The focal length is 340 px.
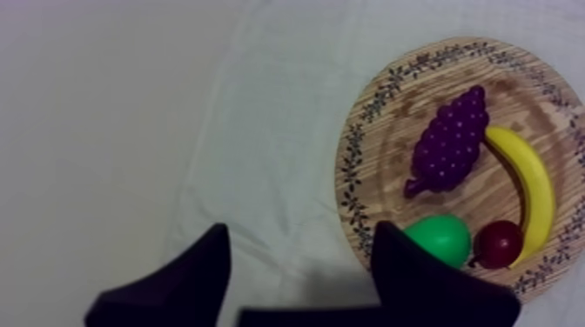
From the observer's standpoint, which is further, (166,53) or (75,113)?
(166,53)

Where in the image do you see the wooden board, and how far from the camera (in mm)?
(392, 130), 392 mm

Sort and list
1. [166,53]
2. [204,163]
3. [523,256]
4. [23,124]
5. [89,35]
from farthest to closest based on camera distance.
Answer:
1. [204,163]
2. [166,53]
3. [89,35]
4. [23,124]
5. [523,256]

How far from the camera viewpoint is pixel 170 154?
0.506 meters

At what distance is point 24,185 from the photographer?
1.076 ft

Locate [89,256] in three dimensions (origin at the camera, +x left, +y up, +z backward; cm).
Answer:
(30.4, -13.5, -42.4)

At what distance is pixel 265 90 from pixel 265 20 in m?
0.124

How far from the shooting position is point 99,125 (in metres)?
0.395

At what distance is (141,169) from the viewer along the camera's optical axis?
470 mm

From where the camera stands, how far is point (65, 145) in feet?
1.192

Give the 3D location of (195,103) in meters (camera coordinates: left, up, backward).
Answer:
(0.155, 0.101, -0.519)

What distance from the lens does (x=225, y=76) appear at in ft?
1.732

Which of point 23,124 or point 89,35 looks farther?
point 89,35

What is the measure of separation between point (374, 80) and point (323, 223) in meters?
0.191

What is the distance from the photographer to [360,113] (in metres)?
0.406

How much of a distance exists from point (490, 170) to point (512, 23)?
19.8 cm

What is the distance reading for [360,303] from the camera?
1.257 feet

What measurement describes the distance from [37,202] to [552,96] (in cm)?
65.0
